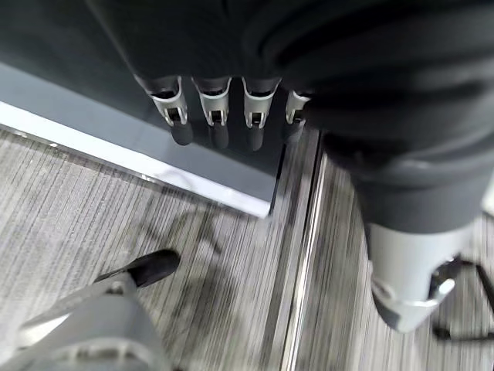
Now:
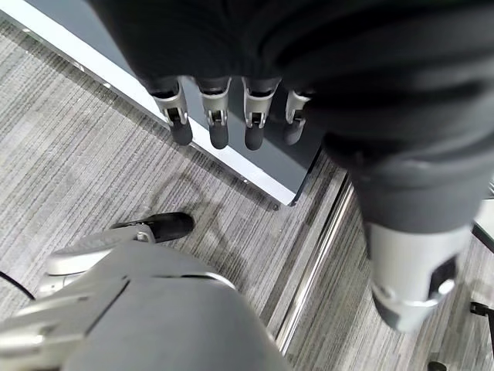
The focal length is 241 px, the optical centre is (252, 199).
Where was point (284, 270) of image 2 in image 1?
[278, 276]
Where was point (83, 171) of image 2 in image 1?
[52, 232]
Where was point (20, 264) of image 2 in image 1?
[8, 344]
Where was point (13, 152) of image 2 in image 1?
out of view
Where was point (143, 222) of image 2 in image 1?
[125, 268]
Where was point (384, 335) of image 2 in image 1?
hidden
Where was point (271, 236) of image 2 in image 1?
[258, 246]
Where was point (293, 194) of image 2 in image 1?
[268, 203]
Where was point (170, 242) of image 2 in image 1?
[159, 281]
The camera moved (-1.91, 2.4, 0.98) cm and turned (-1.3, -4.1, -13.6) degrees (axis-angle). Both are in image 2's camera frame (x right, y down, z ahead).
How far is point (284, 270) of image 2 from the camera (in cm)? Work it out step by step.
Match in image 1: (278, 276)
Lens distortion: small
Corrected for the turn = (278, 276) rotated by (1.3, 4.1, 13.6) degrees = (277, 277)
Parallax in x = 277 − 284 = -7 px, too small to triangulate
Estimated depth ≈ 71.5 cm
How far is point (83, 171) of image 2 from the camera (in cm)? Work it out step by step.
Match in image 1: (52, 232)
Lens distortion: small
Corrected for the turn = (52, 232) rotated by (1.3, 4.1, 13.6) degrees = (78, 182)
Parallax in y = 182 − 171 = 11 px
Pixels from centre = 182 − 199 = -17 px
Depth = (focal length × move down − pixels from centre × move ahead) ÷ parallax = (241 × 2.4 − (-17) × 0.98) ÷ 11 = (578.4 − (-16.66)) ÷ 11 = 595.06 ÷ 11 = 54.1 cm
